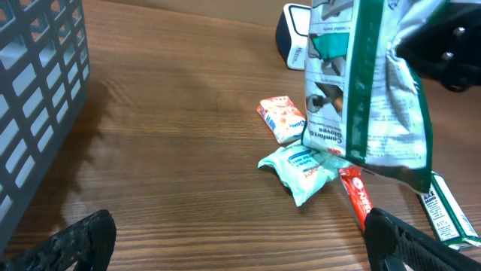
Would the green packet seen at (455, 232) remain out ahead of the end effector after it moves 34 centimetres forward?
no

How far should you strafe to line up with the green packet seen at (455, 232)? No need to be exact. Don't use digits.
right: twenty-six centimetres

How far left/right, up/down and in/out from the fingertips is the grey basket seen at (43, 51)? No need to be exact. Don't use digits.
left: seventeen centimetres, up: five centimetres, forward: fifteen centimetres

